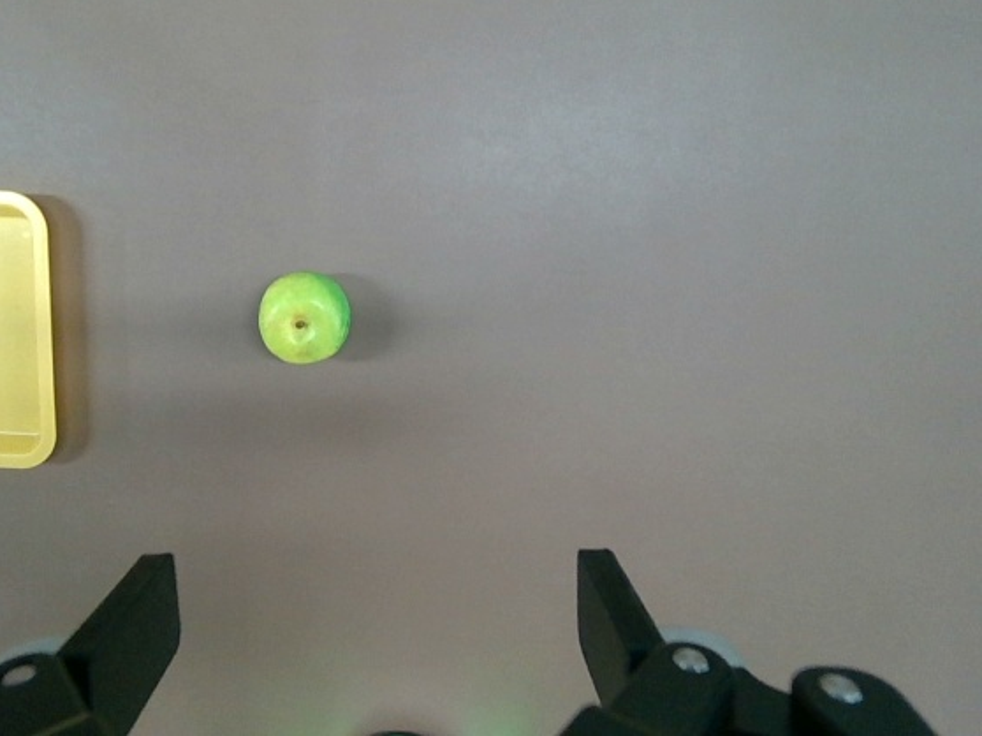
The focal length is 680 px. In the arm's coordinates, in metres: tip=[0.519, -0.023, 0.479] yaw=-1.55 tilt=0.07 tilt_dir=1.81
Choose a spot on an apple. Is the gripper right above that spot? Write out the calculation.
Apple: pixel (305, 317)
Where the gripper would land: (440, 312)
Offset right in the picture ≈ -0.112 m
Offset up in the picture ≈ 0.004 m
Picture right, in the arm's axes = (cos(yaw), sin(yaw)) = (cos(-1.55), sin(-1.55)) = (0.021, -1.000)
Picture up, in the arm's axes = (-sin(yaw), cos(yaw)) = (1.000, 0.021)
Move = offset right × picture right + offset up × picture up = -0.112 × (0.021, -1.000) + 0.004 × (1.000, 0.021) = (0.002, 0.112) m
Target = tip + move = (0.519, -0.023) + (0.002, 0.112) = (0.521, 0.089) m
Length of the move = √(0.002² + 0.112²) = 0.112 m
Lined up (within 0.02 m)? 0.112 ≥ 0.02, so no
